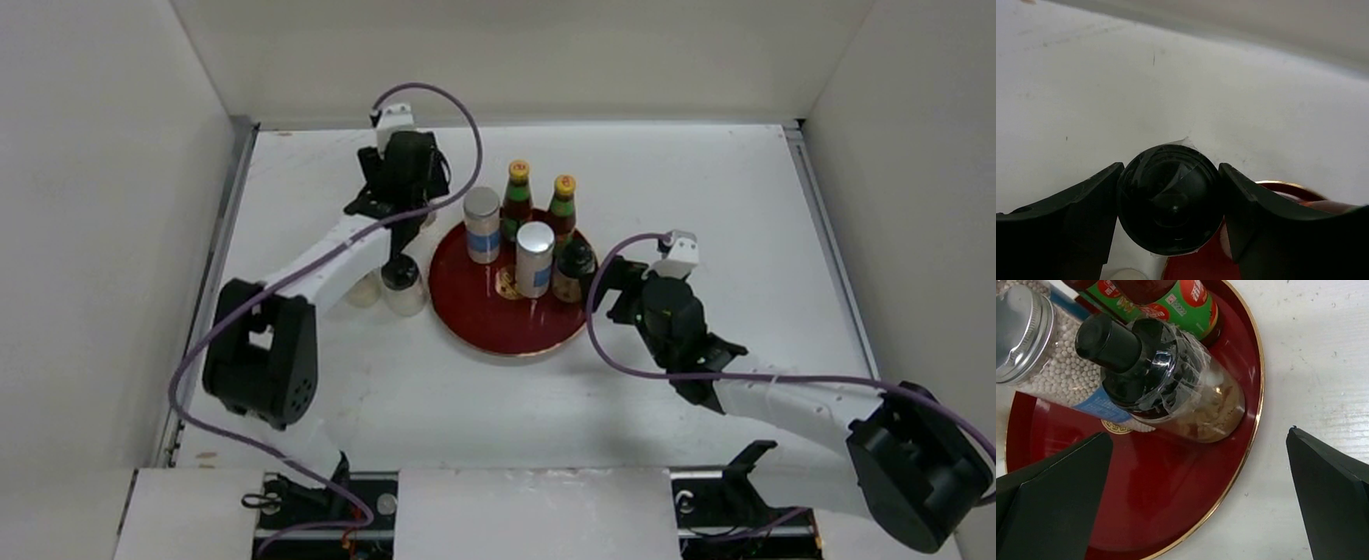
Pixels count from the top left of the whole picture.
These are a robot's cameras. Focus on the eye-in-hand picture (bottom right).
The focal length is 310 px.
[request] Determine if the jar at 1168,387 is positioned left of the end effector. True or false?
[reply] True
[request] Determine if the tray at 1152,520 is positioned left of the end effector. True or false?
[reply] True
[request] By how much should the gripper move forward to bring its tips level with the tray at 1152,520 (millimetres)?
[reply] Roughly 7 mm
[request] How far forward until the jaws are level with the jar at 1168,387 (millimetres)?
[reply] Roughly 31 mm
